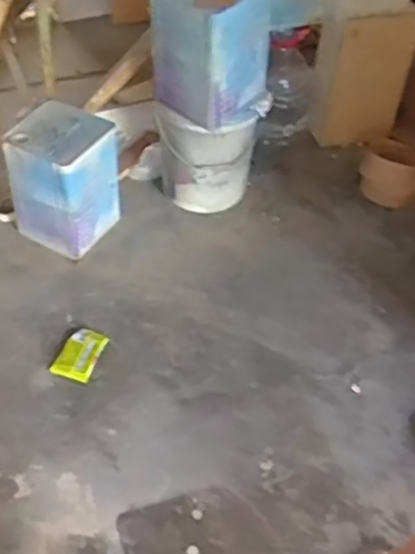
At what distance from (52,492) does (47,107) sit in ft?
3.297

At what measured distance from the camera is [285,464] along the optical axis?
1550 mm

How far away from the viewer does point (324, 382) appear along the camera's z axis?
1.711m

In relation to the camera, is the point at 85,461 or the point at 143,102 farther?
the point at 143,102

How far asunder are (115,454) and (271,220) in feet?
2.814

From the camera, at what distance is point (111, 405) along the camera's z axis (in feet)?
5.295

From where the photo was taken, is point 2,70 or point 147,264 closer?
point 147,264

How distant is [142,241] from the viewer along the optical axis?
2.009m

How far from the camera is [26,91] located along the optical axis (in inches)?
94.12

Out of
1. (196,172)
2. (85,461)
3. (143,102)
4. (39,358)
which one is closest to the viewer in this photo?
(85,461)

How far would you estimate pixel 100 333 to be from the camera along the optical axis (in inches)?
69.22

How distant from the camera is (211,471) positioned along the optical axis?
5.084 feet

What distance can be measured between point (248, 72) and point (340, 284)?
626 mm

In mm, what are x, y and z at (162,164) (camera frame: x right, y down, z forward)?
(-137, -344, 2071)

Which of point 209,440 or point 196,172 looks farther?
point 196,172

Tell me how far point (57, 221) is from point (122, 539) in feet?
2.742

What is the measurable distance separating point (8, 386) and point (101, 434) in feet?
0.852

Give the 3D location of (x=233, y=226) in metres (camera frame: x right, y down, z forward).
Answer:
(0.076, -0.152, 2.059)

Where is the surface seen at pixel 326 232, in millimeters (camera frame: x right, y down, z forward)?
(351, -135, 2069)

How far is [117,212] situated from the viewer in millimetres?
2019

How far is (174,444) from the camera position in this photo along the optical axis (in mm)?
1589

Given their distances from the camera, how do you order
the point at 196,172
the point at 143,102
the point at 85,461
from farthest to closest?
the point at 143,102 → the point at 196,172 → the point at 85,461

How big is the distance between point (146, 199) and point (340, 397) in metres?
0.835
